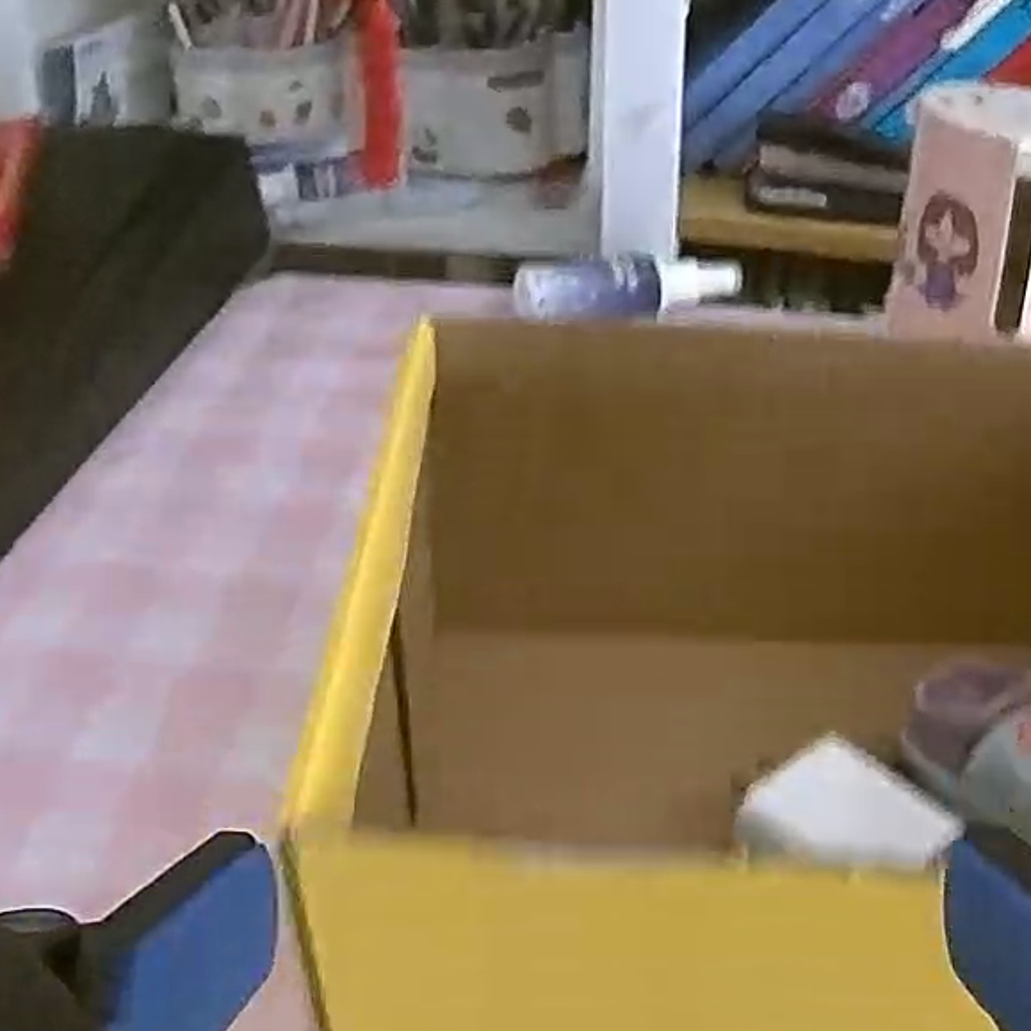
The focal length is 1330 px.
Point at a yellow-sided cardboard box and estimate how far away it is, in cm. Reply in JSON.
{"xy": [649, 992], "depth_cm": 24.1}
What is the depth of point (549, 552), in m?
0.438
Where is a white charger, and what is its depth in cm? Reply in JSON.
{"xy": [844, 807], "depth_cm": 35.4}
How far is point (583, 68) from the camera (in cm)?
82.0
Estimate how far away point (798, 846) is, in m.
0.346
